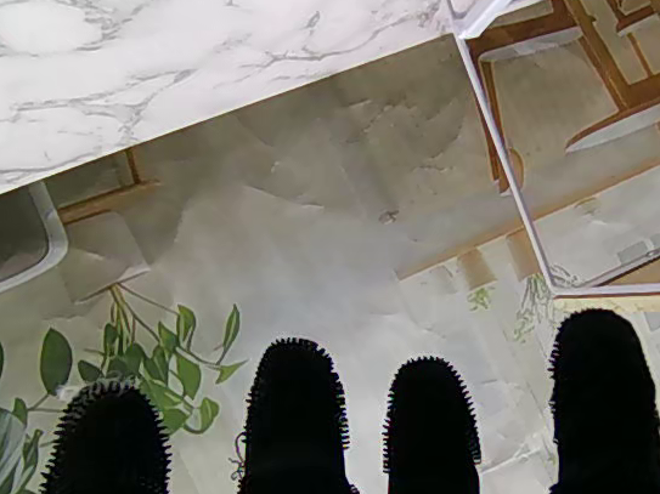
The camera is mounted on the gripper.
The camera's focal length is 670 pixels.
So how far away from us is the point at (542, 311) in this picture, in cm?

66.4

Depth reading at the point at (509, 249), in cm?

67.5

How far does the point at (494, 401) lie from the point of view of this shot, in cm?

64.5

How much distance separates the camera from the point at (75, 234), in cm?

66.9

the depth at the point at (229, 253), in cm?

66.6

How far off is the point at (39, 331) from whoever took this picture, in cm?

65.2

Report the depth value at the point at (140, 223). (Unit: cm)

67.0

